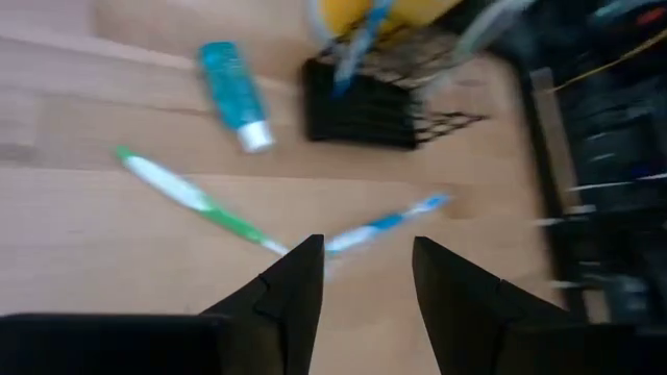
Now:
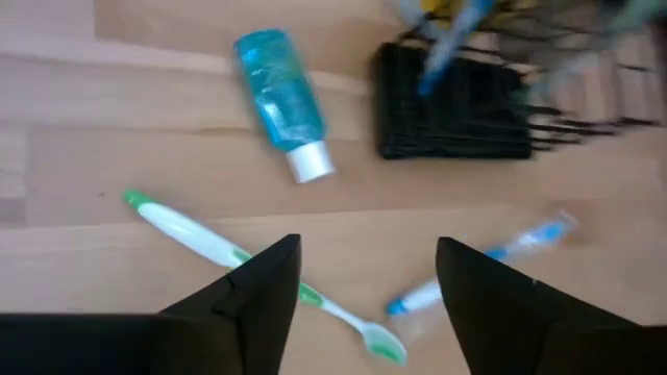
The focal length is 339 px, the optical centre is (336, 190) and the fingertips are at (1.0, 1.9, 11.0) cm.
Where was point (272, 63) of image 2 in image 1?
[226, 65]
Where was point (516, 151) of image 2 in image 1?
[404, 139]
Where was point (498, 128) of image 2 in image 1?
[391, 124]
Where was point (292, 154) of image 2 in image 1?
[241, 130]
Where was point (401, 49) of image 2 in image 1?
[320, 64]
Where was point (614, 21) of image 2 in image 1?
[454, 51]
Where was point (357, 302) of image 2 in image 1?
[290, 241]
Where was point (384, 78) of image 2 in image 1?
[308, 84]
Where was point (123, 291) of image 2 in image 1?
[114, 220]
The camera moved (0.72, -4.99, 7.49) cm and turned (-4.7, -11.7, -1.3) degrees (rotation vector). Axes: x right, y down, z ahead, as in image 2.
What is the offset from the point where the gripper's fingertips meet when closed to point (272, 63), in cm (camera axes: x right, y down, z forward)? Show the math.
Match in image 1: (226, 65)
Lens distortion: small
With the camera's turn undone = (226, 65) rotated by (4.7, 11.7, 1.3) degrees = (299, 37)
Parallax in x = 299 − 272 = 27 px
Pixels from centre = 299 − 336 = -37 px
Depth = (focal length × move right − pixels from centre × move ahead) ÷ parallax = (339 × 0.72 − (-37) × 7.49) ÷ 27 = (244.08 − (-277.13)) ÷ 27 = 521.21 ÷ 27 = 19.3 cm
Right of the camera = (x − centre x) × depth ÷ focal length = (272 − 336) × 19.3 ÷ 339 = -3.6 cm
Down from the camera = (y − centre y) × depth ÷ focal length = (63 − 190) × 19.3 ÷ 339 = -7.2 cm
From the fingertips = (right, down, depth) − fingertips = (-3.6, -7.2, 19.3) − (1.0, 1.9, 11.0) = (-4.6, -9.1, 8.3) cm
Would closing now pinch that exact spot? no
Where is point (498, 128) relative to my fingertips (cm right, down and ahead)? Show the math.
Match in image 1: (391, 124)
Lens distortion: small
With the camera's turn undone = (391, 124) rotated by (4.7, 11.7, 1.3) degrees = (470, 92)
Parallax in y = 92 − 128 = -36 px
Pixels from centre = 92 − 190 = -98 px
Depth = (focal length × move down − pixels from centre × move ahead) ÷ parallax = (339 × (-4.99) − (-98) × 7.49) ÷ (-36) = (-1691.61 − (-734.02)) ÷ (-36) = -957.59 ÷ (-36) = 26.6 cm
Right of the camera = (x − centre x) × depth ÷ focal length = (498 − 336) × 26.6 ÷ 339 = 12.7 cm
Down from the camera = (y − centre y) × depth ÷ focal length = (128 − 190) × 26.6 ÷ 339 = -4.9 cm
From the fingertips = (right, down, depth) − fingertips = (12.7, -4.9, 26.6) − (1.0, 1.9, 11.0) = (11.7, -6.8, 15.6) cm
Would closing now pinch that exact spot? no
